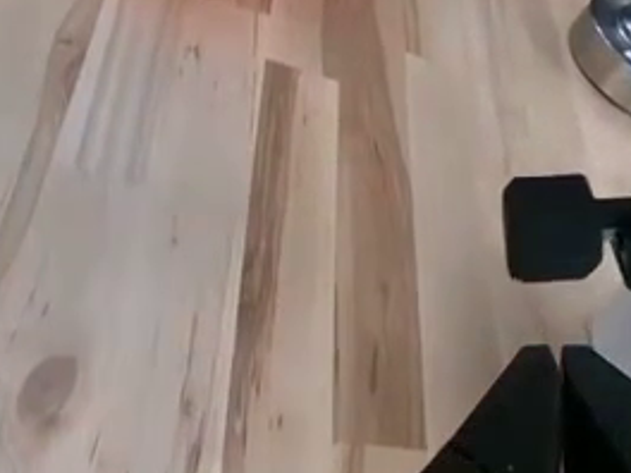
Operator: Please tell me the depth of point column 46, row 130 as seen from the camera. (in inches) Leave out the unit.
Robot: 15.3
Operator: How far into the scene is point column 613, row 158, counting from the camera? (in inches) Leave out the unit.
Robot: 20.3
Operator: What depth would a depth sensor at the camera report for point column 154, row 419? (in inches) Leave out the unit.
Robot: 12.5
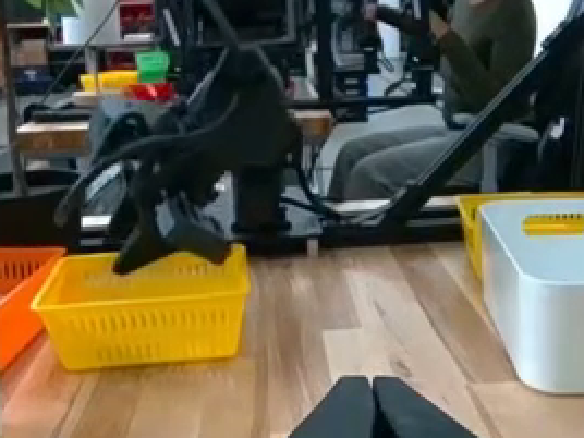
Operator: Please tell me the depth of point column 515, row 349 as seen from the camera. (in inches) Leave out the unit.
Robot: 19.3
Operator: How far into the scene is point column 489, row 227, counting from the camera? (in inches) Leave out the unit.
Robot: 21.8
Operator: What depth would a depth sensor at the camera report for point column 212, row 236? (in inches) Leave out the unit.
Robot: 22.0
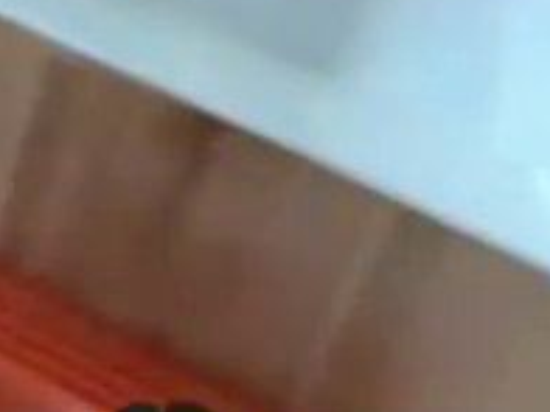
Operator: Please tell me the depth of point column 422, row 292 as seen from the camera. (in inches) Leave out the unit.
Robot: 9.6
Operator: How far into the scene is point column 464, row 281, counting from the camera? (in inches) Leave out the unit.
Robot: 9.6
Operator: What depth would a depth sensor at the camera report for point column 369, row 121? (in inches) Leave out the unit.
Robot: 9.1
